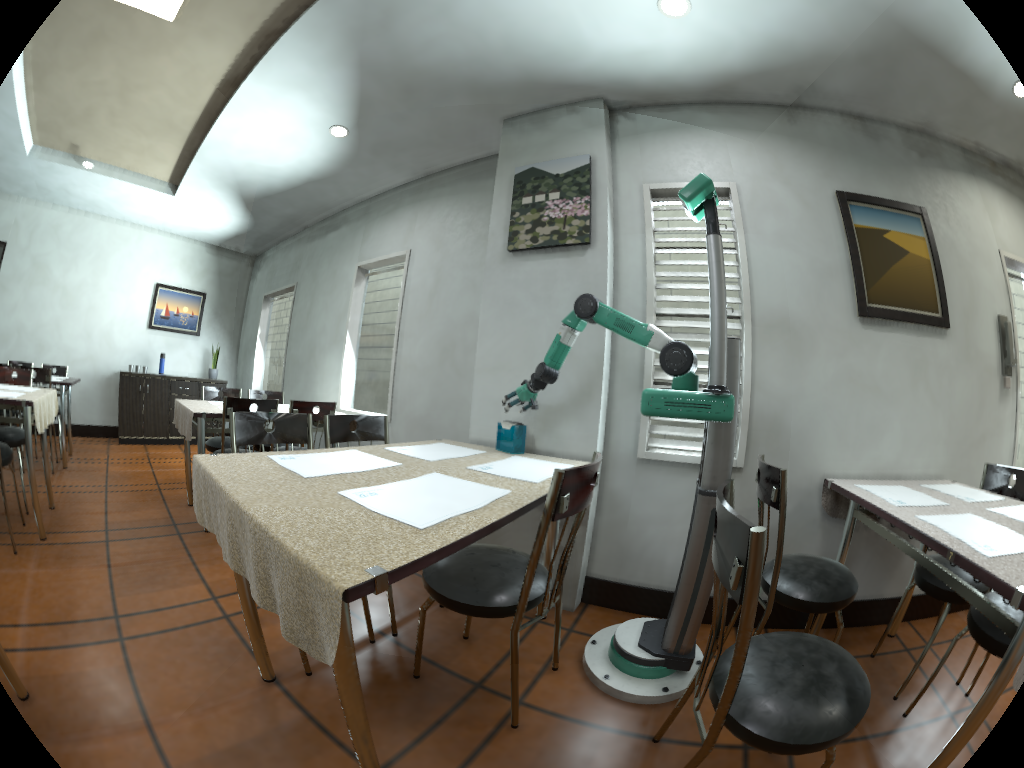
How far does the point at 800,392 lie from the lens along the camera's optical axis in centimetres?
115.9

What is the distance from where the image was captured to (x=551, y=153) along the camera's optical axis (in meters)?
1.640

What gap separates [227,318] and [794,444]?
598.8 cm

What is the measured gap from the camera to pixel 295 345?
3.191 metres

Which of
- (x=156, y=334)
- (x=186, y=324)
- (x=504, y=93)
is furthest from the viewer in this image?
(x=186, y=324)

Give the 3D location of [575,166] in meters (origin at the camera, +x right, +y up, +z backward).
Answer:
(0.318, 1.088, -1.539)

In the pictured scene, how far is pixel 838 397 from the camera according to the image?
1.067m

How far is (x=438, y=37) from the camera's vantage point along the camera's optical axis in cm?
113.6

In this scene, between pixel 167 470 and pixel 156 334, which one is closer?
pixel 167 470

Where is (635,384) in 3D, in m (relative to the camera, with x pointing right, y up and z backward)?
(0.544, -0.002, -1.509)

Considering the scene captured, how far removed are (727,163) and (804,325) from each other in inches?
34.77

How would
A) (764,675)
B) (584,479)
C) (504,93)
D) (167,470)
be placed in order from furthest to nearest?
(167,470)
(504,93)
(584,479)
(764,675)

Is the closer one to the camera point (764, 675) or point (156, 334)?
point (764, 675)

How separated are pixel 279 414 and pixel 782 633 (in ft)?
5.729

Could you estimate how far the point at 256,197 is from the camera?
254.1cm

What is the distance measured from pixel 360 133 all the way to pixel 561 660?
3159 millimetres

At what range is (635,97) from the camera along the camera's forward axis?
1461mm

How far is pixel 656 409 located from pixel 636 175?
4.301ft

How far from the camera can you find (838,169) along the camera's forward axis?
40.07 inches

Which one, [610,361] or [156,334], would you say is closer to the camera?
[610,361]

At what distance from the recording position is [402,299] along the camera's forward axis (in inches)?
96.51

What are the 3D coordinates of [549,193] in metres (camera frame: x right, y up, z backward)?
(0.186, 0.947, -1.597)

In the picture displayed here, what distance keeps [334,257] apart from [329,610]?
3366 millimetres
